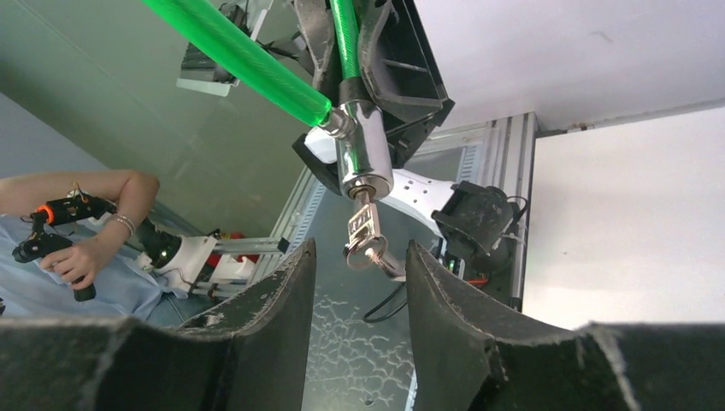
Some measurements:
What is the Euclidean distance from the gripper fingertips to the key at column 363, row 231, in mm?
13
